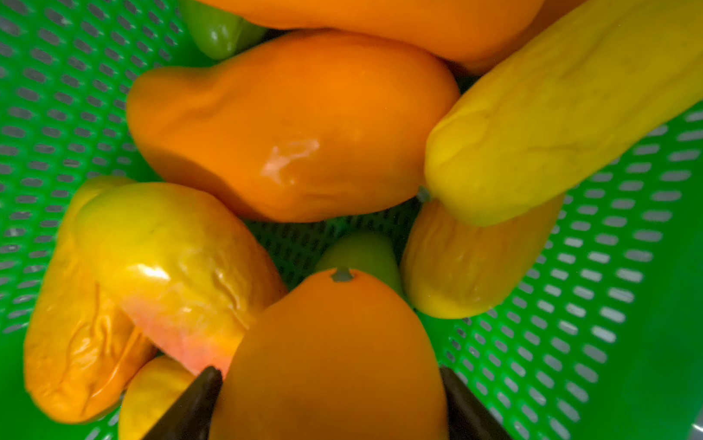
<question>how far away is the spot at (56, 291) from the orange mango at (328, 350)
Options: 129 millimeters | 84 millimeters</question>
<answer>129 millimeters</answer>
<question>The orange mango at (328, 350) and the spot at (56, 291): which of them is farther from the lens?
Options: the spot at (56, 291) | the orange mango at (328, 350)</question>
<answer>the spot at (56, 291)</answer>
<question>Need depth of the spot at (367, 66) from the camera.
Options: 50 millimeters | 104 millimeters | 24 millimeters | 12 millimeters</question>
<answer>104 millimeters</answer>
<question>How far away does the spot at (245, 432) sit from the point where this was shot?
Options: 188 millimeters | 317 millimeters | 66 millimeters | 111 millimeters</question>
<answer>66 millimeters</answer>
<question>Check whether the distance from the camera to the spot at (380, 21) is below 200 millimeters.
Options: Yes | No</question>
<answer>Yes</answer>
